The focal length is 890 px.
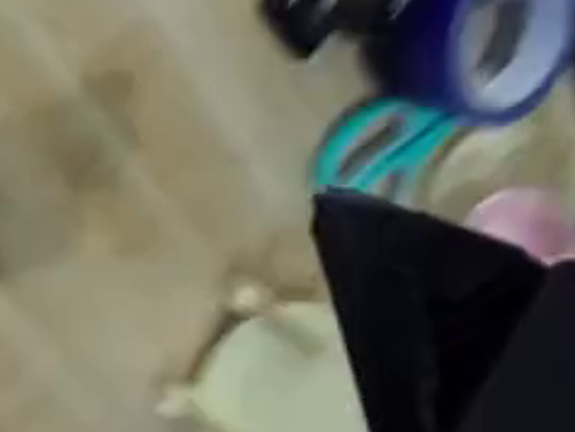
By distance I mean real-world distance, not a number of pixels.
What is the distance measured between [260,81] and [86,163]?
107mm

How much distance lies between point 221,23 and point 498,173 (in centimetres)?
24.4

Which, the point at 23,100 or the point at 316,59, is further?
the point at 316,59

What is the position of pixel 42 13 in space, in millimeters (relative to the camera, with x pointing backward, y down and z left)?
(-377, -90, 108)

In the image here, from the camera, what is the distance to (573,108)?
0.647 metres

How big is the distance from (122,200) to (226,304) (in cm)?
10.0

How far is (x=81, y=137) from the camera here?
41.1cm

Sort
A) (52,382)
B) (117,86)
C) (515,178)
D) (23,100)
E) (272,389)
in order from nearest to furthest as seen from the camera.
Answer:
(23,100) → (117,86) → (52,382) → (272,389) → (515,178)

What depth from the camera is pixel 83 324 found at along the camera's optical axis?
17.65 inches

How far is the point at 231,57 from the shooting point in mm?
451

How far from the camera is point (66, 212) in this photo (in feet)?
1.376

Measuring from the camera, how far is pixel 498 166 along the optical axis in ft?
1.987

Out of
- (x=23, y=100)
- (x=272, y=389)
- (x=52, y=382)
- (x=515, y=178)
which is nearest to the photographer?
(x=23, y=100)

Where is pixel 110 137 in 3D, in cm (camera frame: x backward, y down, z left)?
(-42.1, -3.8, 8.5)

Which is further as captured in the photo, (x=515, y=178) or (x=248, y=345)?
(x=515, y=178)

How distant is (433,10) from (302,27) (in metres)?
0.063

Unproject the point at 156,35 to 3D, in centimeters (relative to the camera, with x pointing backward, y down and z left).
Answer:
(-41.9, -8.7, 6.2)

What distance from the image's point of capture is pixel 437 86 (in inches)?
17.89

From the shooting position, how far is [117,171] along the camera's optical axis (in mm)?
430

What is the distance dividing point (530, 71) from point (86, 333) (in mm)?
264

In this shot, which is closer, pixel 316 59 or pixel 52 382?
pixel 52 382

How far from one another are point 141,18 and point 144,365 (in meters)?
0.190

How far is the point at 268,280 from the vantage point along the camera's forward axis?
52.0cm
